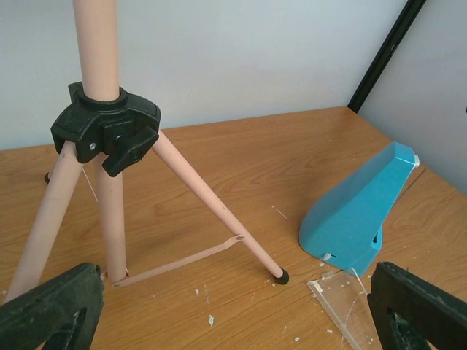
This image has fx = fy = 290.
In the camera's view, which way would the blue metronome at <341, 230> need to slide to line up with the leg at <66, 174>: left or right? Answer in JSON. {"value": "left"}
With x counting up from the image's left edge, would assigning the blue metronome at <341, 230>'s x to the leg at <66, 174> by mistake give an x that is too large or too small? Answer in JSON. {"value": "too large"}
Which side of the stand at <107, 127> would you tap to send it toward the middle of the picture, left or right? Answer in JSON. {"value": "left"}
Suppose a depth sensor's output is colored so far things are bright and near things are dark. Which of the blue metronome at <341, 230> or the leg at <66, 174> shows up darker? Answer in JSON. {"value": "the leg"}
